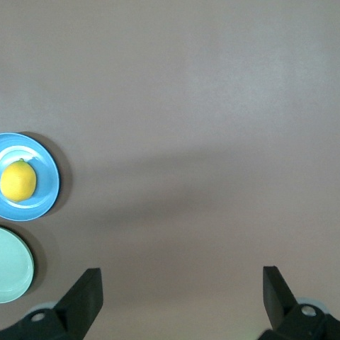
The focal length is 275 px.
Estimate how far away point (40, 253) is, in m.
0.653
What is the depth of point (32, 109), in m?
0.591
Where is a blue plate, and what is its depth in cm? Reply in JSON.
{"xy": [44, 195], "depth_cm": 61.4}
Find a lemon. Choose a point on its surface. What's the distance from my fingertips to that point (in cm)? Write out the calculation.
Where the fingertips would meet: pixel (183, 270), depth ≈ 16.4 cm
Lemon: pixel (17, 180), depth ≈ 55.8 cm
Ahead = object depth - fingertip depth = 55.8 - 16.4 = 39.4 cm
Right of the fingertips ≈ -36.8 cm
Down from the fingertips ≈ -4.1 cm
Total distance = sqrt(ahead^2 + right^2 + down^2) = sqrt(39.4^2 + (-36.8)^2 + (-4.1)^2) = 54.1 cm
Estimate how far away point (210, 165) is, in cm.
59.2
